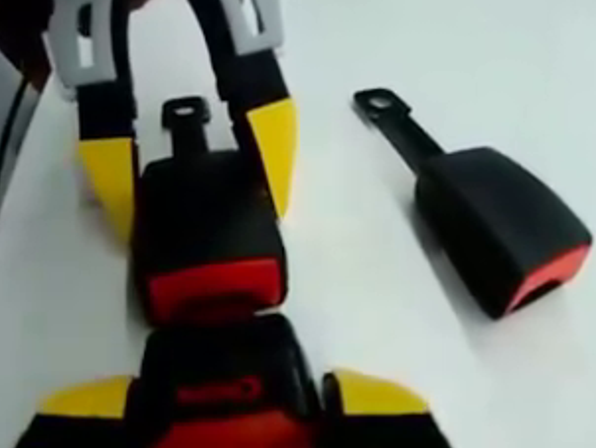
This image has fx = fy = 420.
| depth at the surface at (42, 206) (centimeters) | 18.2 |
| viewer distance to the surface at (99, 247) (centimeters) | 16.7 |
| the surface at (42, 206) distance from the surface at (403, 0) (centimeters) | 39.4 |
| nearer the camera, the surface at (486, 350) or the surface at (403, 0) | surface at (486, 350) |
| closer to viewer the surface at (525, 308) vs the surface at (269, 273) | surface at (269, 273) |
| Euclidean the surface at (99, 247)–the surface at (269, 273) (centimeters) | 8.5 |
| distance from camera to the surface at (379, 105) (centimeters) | 23.5 |
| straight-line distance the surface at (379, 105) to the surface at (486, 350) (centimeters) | 15.0 |
